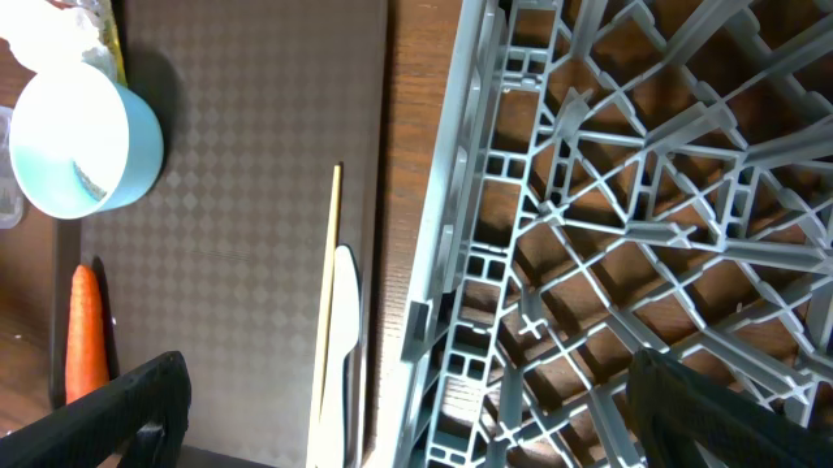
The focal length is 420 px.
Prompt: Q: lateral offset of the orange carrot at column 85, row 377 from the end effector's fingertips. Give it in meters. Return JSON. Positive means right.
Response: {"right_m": -0.277}

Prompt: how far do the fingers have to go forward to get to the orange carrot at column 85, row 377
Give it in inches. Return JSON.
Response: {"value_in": 7.7}

